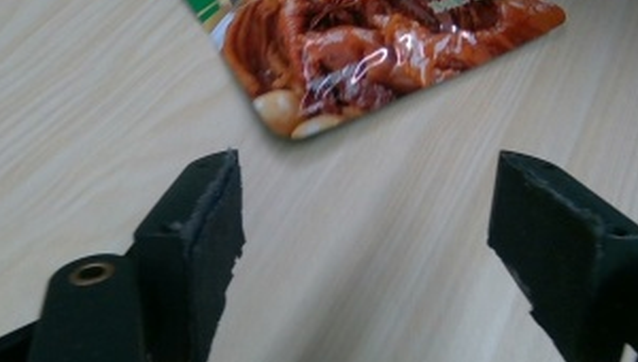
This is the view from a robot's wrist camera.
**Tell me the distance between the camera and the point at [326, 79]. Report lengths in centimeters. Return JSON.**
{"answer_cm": 19.5}

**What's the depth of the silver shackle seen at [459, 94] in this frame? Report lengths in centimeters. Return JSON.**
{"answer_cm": null}

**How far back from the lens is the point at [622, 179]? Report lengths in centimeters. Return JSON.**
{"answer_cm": 18.5}

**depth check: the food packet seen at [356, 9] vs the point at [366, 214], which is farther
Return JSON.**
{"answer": "food packet seen at [356, 9]"}

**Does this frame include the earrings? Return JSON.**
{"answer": false}

